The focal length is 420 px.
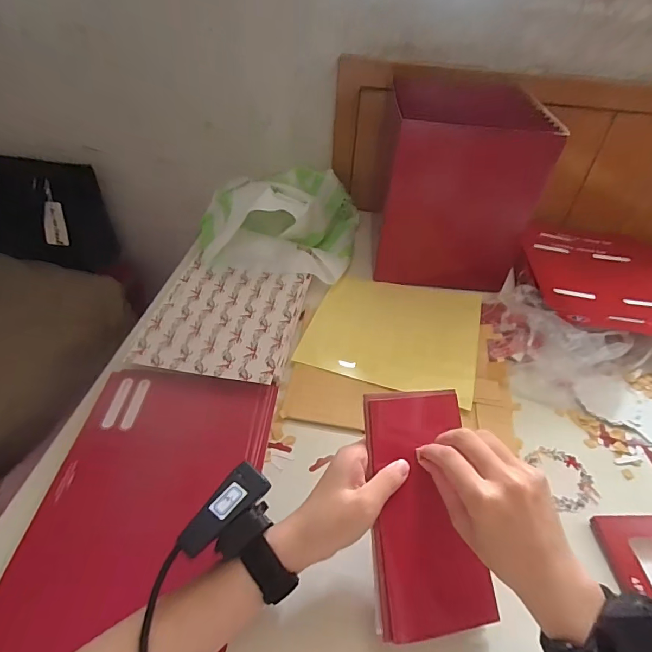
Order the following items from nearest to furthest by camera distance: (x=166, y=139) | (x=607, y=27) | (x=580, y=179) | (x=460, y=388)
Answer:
(x=460, y=388) < (x=607, y=27) < (x=580, y=179) < (x=166, y=139)

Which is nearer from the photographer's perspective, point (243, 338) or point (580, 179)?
point (243, 338)

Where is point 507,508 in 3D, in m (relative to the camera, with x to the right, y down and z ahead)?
(0.116, 0.116, 0.264)

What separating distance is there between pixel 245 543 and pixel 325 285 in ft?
1.329

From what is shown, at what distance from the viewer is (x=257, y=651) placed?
0.312 meters

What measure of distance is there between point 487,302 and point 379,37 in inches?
18.41

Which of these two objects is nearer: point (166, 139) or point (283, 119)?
point (283, 119)

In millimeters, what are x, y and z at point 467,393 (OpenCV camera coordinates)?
(167, 80, 490)

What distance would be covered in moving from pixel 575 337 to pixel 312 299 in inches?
13.42

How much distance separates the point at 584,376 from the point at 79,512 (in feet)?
1.820

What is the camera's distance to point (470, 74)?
2.212ft

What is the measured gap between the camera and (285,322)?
53.7 cm

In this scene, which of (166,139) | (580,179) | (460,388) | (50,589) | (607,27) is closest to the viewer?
(50,589)

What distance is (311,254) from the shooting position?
64.3 centimetres

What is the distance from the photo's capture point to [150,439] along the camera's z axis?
1.426 ft

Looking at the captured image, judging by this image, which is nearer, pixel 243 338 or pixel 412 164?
pixel 243 338

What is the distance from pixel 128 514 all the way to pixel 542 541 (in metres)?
0.360

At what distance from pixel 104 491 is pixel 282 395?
199 mm

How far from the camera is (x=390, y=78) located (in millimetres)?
692

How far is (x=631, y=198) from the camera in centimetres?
84.5

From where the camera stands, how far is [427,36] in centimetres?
67.5

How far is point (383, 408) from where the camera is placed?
1.170ft

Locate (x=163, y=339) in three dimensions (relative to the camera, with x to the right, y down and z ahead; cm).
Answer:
(-19.9, 1.6, 50.6)
